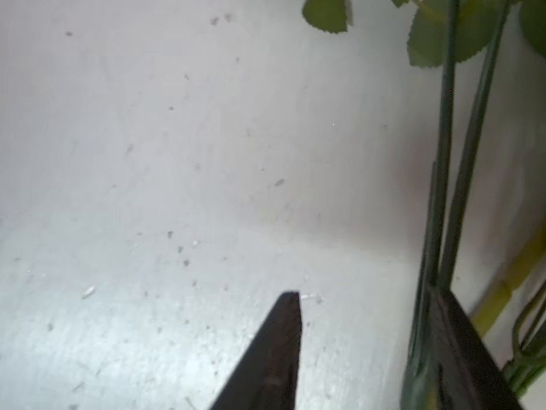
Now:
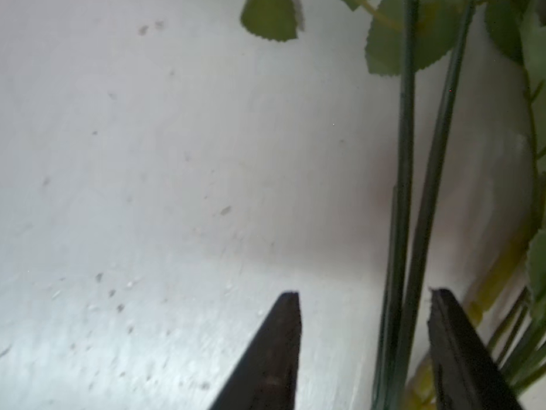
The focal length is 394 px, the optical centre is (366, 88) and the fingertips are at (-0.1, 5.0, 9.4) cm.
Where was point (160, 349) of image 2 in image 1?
[218, 303]
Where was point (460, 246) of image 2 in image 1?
[491, 228]
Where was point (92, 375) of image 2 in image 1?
[161, 320]
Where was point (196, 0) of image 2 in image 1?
out of view
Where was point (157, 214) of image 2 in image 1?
[221, 182]
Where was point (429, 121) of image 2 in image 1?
[464, 111]
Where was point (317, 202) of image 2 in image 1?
[360, 180]
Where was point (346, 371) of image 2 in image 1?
[382, 337]
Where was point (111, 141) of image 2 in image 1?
[184, 116]
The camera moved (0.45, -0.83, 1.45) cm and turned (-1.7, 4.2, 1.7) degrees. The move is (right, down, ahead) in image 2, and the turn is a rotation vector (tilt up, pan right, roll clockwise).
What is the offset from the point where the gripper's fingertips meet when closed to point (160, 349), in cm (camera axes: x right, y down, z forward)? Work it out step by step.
In image 1: (218, 303)
Lens distortion: small
Corrected for the turn = (218, 303) rotated by (1.7, -4.2, -1.7) degrees = (193, 299)
Shift in y = 299 − 349 = -50 px
Pixels from centre = 299 − 88 = 211 px
Depth = (focal length × move down − pixels from centre × move ahead) / shift = (394 × (-0.83) − 211 × 1.45) / (-50) = (-327.02 − 305.95) / (-50) = -632.97 / (-50) = 12.7 cm
Right of the camera ≈ -6.6 cm
Down from the camera ≈ 7.9 cm
Offset = (right, down, depth) − fingertips = (-6.6, 7.9, 12.7) − (-0.1, 5.0, 9.4) = (-6.5, 2.9, 3.3) cm
Between the fingers? no
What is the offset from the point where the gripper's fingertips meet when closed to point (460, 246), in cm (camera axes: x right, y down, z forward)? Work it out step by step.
In image 1: (491, 228)
Lens distortion: small
Corrected for the turn = (491, 228) rotated by (1.7, -4.2, -1.7) degrees = (463, 209)
Shift in y = 209 − 246 = -37 px
Pixels from centre = 209 − 88 = 121 px
Depth = (focal length × move down − pixels from centre × move ahead) / shift = (394 × (-0.83) − 121 × 1.45) / (-37) = (-327.02 − 175.45) / (-37) = -502.47 / (-37) = 13.6 cm
Right of the camera ≈ 3.3 cm
Down from the camera ≈ 5.1 cm
Offset = (right, down, depth) − fingertips = (3.3, 5.1, 13.6) − (-0.1, 5.0, 9.4) = (3.4, 0.1, 4.2) cm
Between the fingers? no
